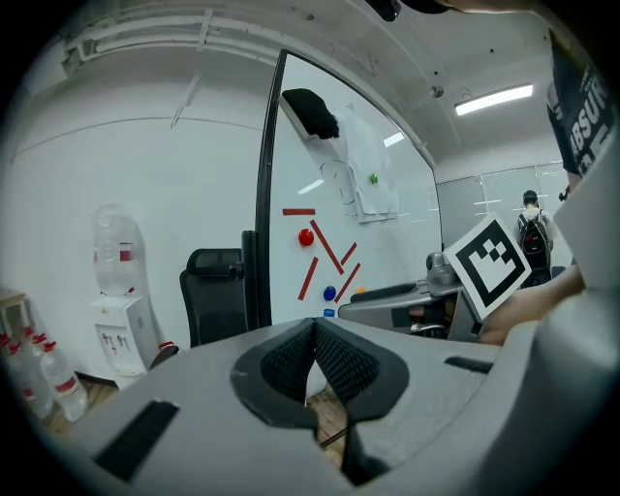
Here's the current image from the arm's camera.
In this photo, does point 229,155 lie less than 44 centimetres from the point the shot was taken from? True or false? True.
What's the range from the camera to point 240,209? Round it. Say it as you would aloud. Twenty centimetres.
Please tell me whether point 242,173 or point 412,318 is farther from the camera. Point 242,173.
distance from point 229,155 to point 240,209? Round it. Say it as you would aloud. Nine centimetres.
Quick one: point 345,170 or point 325,290, which is farther out from the camera? Point 345,170.
Depth of point 299,246 from the viewer? Round it. Say it as you would aloud. Twenty-five centimetres.
